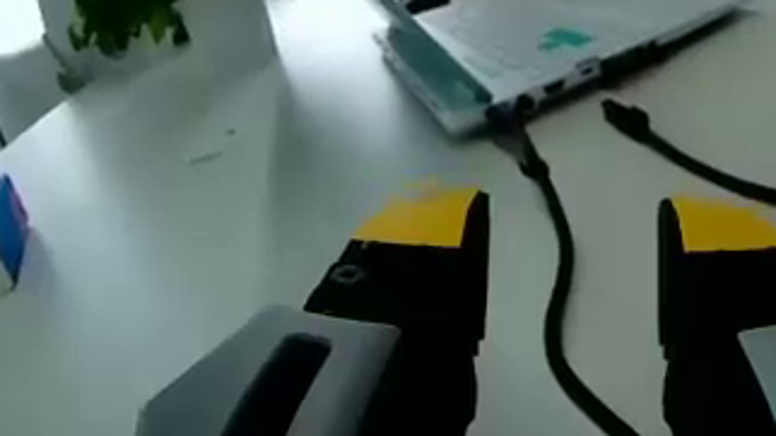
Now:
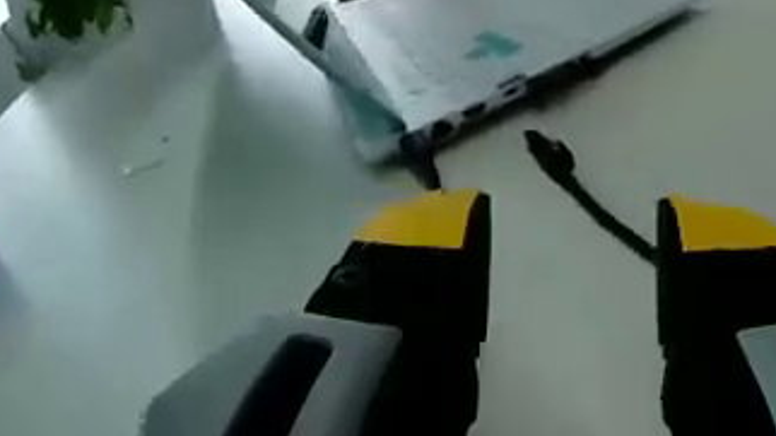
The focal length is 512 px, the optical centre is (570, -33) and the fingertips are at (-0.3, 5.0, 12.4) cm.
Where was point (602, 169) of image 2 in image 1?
[676, 129]
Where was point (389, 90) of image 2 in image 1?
[469, 71]
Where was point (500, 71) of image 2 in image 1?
[575, 55]
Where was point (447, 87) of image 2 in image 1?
[522, 71]
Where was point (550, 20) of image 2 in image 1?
[615, 19]
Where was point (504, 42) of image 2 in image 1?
[575, 35]
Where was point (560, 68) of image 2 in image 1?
[630, 52]
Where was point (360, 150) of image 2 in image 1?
[444, 122]
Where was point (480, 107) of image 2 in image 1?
[560, 84]
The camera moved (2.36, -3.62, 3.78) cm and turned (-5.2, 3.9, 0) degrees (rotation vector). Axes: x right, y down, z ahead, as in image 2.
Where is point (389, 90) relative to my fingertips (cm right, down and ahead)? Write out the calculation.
In image 1: (469, 71)
Lens distortion: too large to triangulate
Depth by eye ≈ 32.0 cm
Right of the camera ≈ -12.1 cm
Down from the camera ≈ 8.2 cm
From the fingertips = (right, down, depth) - fingertips = (-12.1, 8.2, 32.0) - (-0.3, 5.0, 12.4) = (-11.8, 3.2, 19.6) cm
Between the fingers? no
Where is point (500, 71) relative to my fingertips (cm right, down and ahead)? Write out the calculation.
In image 1: (575, 55)
Lens distortion: small
With the camera's turn undone = (575, 55) rotated by (5.2, -3.9, 0) degrees = (540, 8)
Disparity in y = 8 - 71 = -63 px
Pixels from centre = 8 - (-33) = 41 px
Depth = (focal length × move down - pixels from centre × move ahead) / disparity = (512 × (-3.62) - 41 × 3.78) / (-63) = (-1853.44 - 154.98) / (-63) = -2008.42 / (-63) = 31.9 cm
Right of the camera = (x - centre x) × depth / focal length = (500 - 570) × 31.9 / 512 = -4.4 cm
Down from the camera = (y - centre y) × depth / focal length = (71 - (-33)) × 31.9 / 512 = 6.5 cm
From the fingertips = (right, down, depth) - fingertips = (-4.4, 6.5, 31.9) - (-0.3, 5.0, 12.4) = (-4.1, 1.5, 19.5) cm
Between the fingers? no
